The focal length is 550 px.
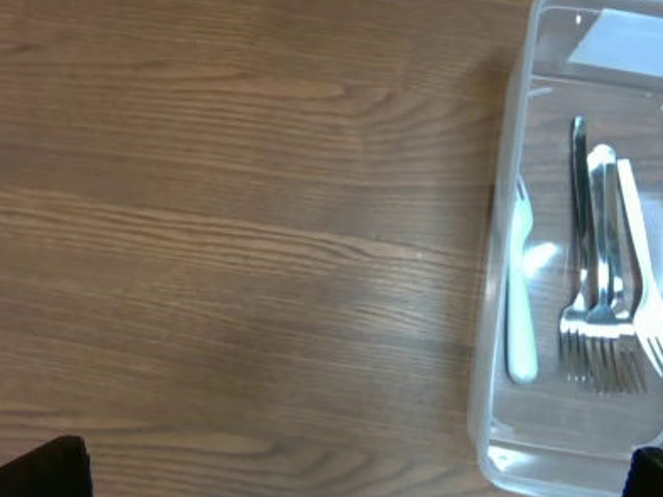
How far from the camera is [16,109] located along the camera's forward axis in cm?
46.1

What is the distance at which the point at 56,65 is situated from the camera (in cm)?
46.5

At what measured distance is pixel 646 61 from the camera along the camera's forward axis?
398mm

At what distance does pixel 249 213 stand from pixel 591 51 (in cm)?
28.3

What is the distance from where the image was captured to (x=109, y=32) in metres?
0.47

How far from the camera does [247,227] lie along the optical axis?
43.4 centimetres

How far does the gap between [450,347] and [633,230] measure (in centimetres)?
16.7

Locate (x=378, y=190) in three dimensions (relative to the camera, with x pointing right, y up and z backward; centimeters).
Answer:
(3.7, 4.5, -43.4)

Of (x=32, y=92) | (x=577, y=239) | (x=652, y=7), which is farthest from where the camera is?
(x=32, y=92)

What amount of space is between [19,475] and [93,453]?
14.90 inches

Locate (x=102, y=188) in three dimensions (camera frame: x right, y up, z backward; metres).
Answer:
(-0.180, 0.047, -0.445)

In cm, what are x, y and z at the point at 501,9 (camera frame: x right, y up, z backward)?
(14.1, 19.8, -45.4)

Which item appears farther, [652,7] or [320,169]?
[320,169]

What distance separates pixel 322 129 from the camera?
1.458 ft

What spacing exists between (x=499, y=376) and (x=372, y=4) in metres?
0.32

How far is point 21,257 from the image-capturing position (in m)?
0.44

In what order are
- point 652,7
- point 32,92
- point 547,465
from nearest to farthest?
point 652,7 < point 547,465 < point 32,92

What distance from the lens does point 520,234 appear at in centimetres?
41.1

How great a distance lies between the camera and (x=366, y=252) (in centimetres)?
42.6

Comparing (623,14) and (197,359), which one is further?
(197,359)

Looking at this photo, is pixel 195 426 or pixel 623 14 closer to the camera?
pixel 623 14

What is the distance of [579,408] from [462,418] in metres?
0.09

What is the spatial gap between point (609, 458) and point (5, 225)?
0.50m
